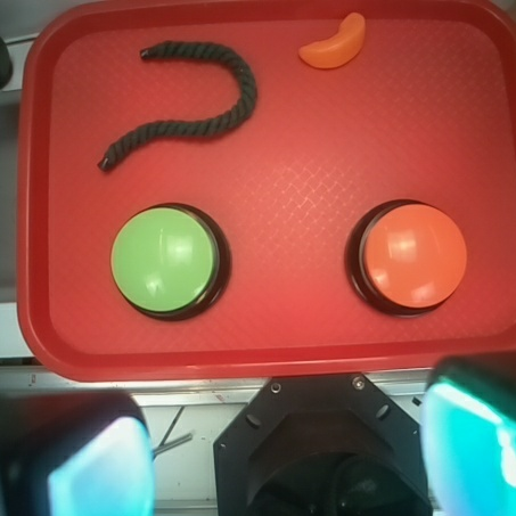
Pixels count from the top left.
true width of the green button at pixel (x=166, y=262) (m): 0.071
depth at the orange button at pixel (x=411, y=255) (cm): 25.4
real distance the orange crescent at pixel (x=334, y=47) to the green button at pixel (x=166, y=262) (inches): 8.2
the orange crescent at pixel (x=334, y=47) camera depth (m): 0.285
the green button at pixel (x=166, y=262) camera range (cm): 24.4
